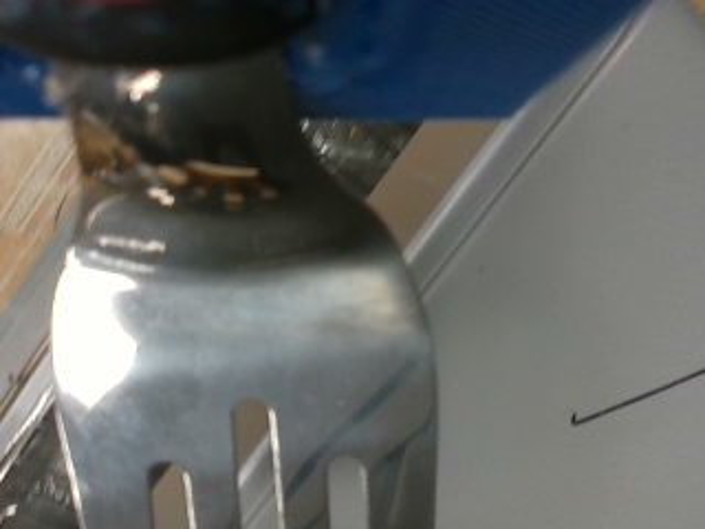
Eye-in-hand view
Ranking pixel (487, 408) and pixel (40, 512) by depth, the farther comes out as pixel (40, 512).
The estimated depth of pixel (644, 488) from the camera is 19.7cm.
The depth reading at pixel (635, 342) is 17.7cm.
